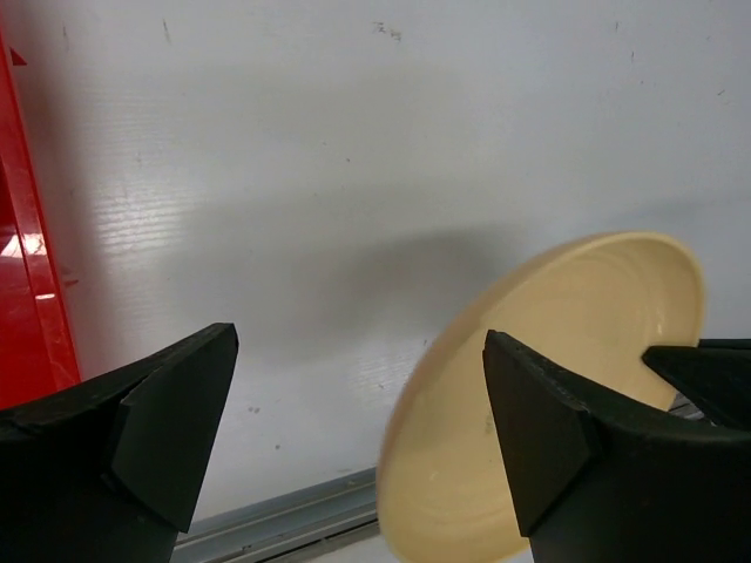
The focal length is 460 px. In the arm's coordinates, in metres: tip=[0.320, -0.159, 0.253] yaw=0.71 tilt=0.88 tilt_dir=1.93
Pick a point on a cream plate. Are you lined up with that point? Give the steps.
Cream plate: pixel (601, 298)
Going straight down, the gripper lands at: (256, 286)
Error right in the picture ≈ 0.144 m
Error up in the picture ≈ 0.006 m, ignoring height (the point only appears below the landing spot because of the viewpoint)
Picture right, in the arm's axes = (cos(yaw), sin(yaw)) = (cos(0.71), sin(0.71)) = (0.758, 0.652)
Picture up, in the arm's axes = (-sin(yaw), cos(yaw)) = (-0.652, 0.758)
Move = error right * picture right + error up * picture up = 0.144 * (0.758, 0.652) + 0.006 * (-0.652, 0.758) = (0.105, 0.098) m
Goal = tip + move = (0.320, -0.159) + (0.105, 0.098) = (0.425, -0.061) m
Distance to move = sqrt(0.105^2 + 0.098^2) = 0.144 m
Lined up (within 0.02 m)? 0.144 >= 0.02, so no
